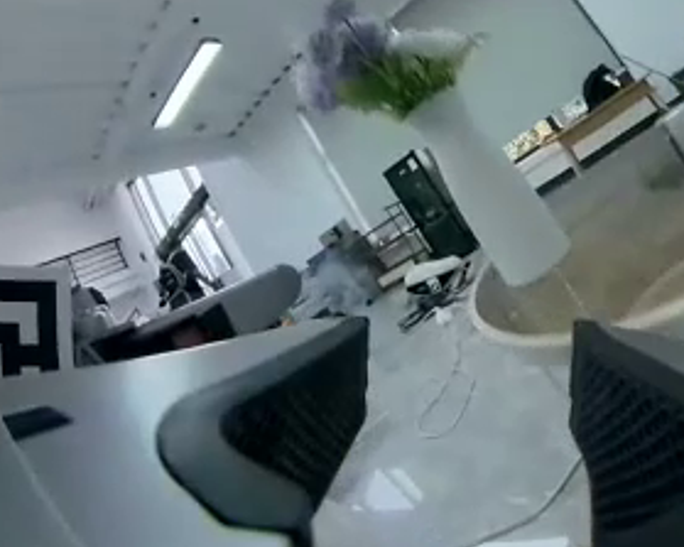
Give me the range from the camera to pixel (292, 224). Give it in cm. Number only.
514.7
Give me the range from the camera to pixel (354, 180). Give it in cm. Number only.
433.1
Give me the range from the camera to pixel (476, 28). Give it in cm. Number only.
280.5
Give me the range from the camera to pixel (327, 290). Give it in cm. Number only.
453.3
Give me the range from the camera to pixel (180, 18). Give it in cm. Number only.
252.7
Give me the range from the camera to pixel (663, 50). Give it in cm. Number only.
182.7
